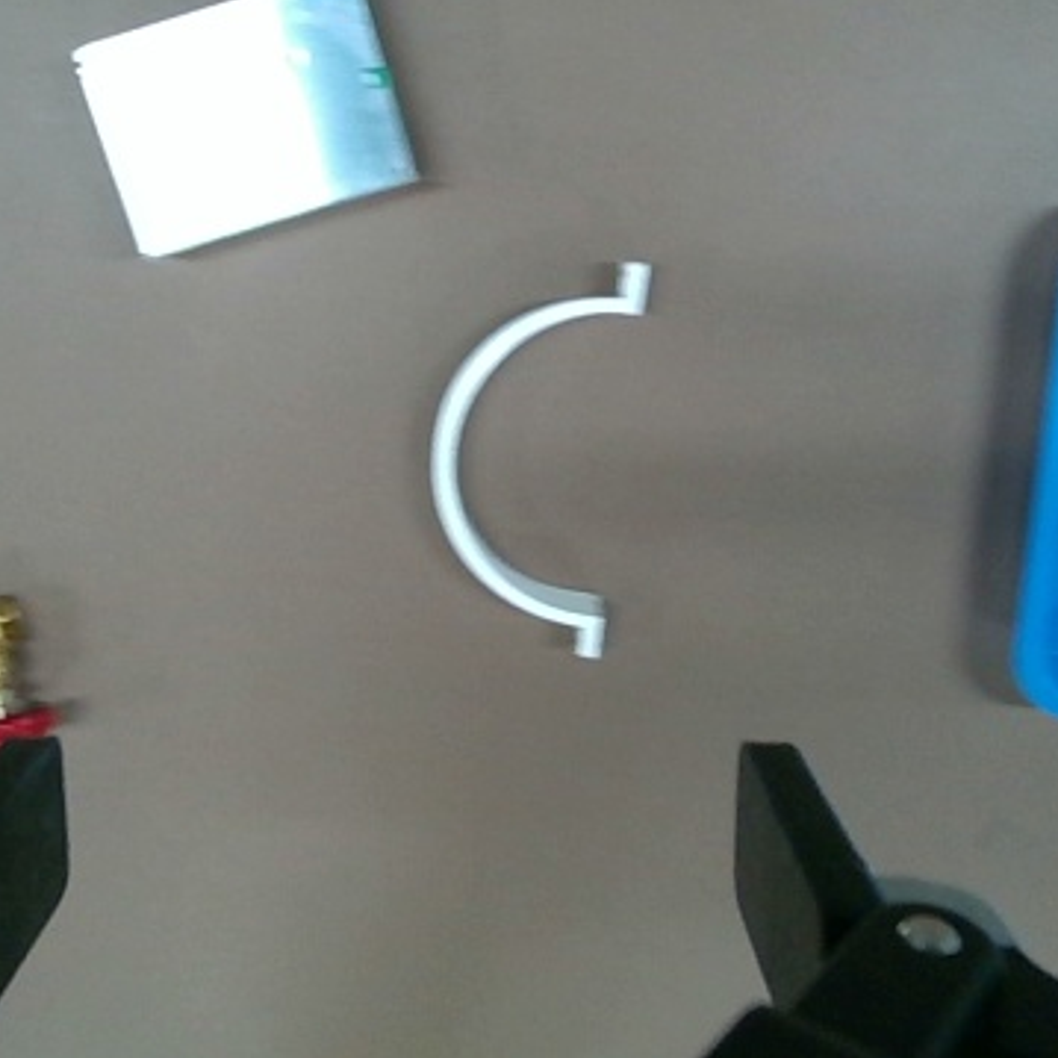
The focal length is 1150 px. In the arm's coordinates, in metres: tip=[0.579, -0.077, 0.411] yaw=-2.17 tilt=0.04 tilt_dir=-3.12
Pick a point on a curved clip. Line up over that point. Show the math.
Curved clip: pixel (449, 455)
Going straight down, the gripper lands at: (434, 397)
Error right in the image ≈ 0.007 m
Error up in the image ≈ -0.028 m
Image right, in the arm's axes = (cos(yaw), sin(yaw)) = (cos(-2.17), sin(-2.17)) = (-0.564, -0.826)
Image up, in the arm's axes = (-sin(yaw), cos(yaw)) = (0.826, -0.564)
Move = error right × image right + error up × image up = 0.007 × (-0.564, -0.826) + (-0.028) × (0.826, -0.564) = (-0.027, 0.010) m
Goal = tip + move = (0.579, -0.077) + (-0.027, 0.010) = (0.552, -0.067) m
Distance to move = √((-0.027)² + 0.010²) = 0.029 m
Lined up to begin with (within 0.02 m)? 0.029 ≥ 0.02, so no
